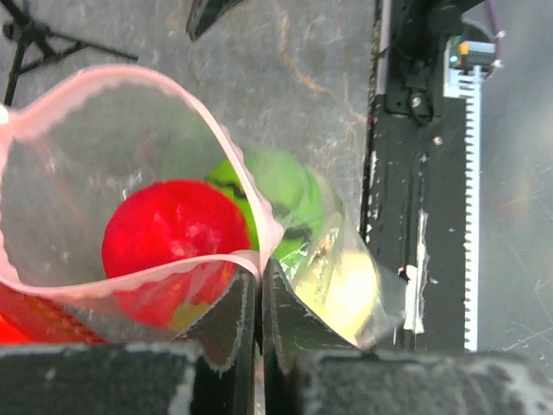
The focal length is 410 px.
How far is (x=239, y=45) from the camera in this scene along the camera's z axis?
1.753 ft

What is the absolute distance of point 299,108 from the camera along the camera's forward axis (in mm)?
512

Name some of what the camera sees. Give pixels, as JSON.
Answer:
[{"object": "zipper", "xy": [84, 77]}]

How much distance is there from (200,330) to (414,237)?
42.4 cm

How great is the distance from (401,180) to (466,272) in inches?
4.97

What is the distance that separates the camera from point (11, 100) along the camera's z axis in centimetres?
49.9

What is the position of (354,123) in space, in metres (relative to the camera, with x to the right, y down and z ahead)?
(0.095, -0.103, 0.509)

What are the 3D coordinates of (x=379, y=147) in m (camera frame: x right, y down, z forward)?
(0.123, -0.072, 0.500)

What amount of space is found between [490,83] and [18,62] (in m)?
0.577

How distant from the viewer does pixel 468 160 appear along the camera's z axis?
1.624ft

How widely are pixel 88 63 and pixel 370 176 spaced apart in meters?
0.388

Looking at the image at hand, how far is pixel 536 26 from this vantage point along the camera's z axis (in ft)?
1.794

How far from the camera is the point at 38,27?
45.9cm

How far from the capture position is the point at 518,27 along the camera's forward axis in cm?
54.6

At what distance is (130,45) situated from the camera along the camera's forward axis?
53.2cm

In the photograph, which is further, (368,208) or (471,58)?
(471,58)

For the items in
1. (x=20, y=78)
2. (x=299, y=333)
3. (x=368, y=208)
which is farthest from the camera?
(x=20, y=78)

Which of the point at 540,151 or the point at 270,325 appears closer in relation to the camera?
the point at 270,325
